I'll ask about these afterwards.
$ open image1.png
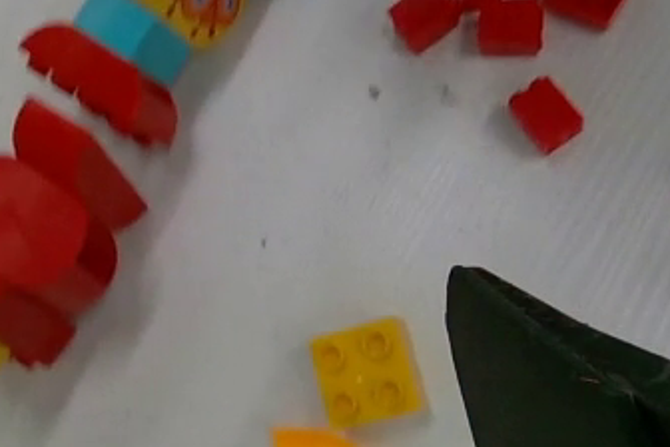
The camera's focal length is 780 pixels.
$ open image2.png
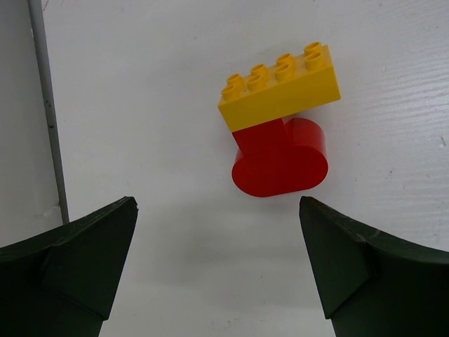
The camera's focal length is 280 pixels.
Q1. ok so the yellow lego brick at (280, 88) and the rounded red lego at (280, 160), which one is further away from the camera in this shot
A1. The rounded red lego.

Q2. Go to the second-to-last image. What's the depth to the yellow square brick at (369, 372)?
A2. 25.6 cm.

